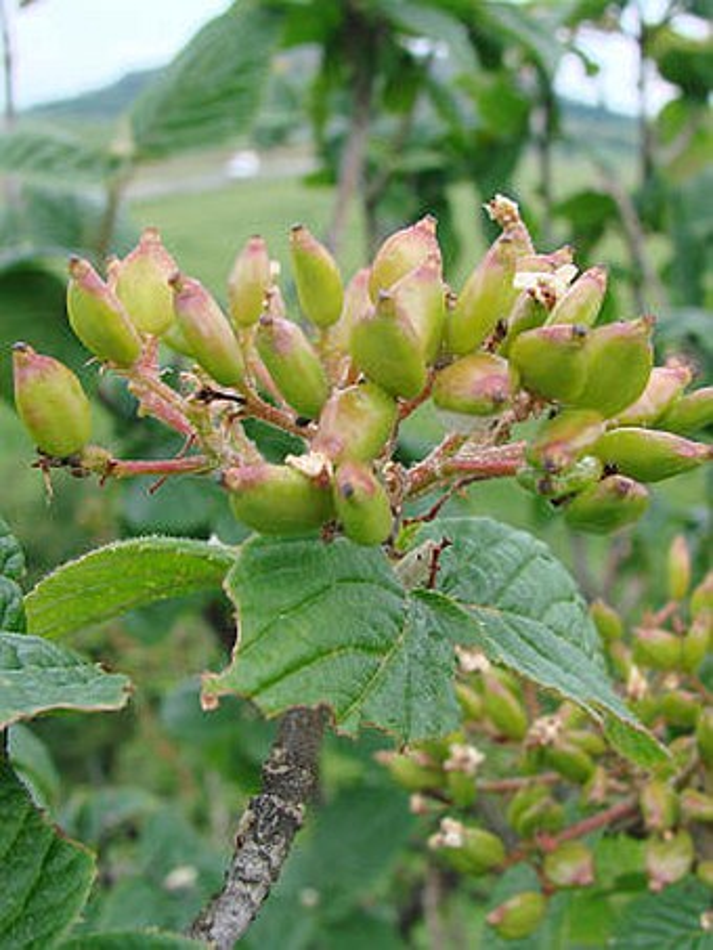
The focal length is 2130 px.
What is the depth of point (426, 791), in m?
0.204
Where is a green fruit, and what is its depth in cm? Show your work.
Location: (487, 292)
Endpoints: (456, 353), (523, 225)
Apparent span = sqrt((523 - 456)**2 + (353 - 225)**2) = 144 px
True span ~ 1.0 cm
Distance = focal length * true span / apparent span = 2130 * 1.0 / 144 = 14.8 cm
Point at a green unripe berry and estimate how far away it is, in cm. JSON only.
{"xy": [51, 403], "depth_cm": 14.9}
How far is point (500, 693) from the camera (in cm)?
19.7
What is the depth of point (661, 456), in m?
0.151
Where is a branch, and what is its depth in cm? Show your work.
Location: (265, 829)
Endpoints: (217, 948), (317, 709)
Apparent span = sqrt((317 - 217)**2 + (948 - 709)**2) = 259 px
True span ~ 1.7 cm
Distance = focal length * true span / apparent span = 2130 * 1.7 / 259 = 14.0 cm
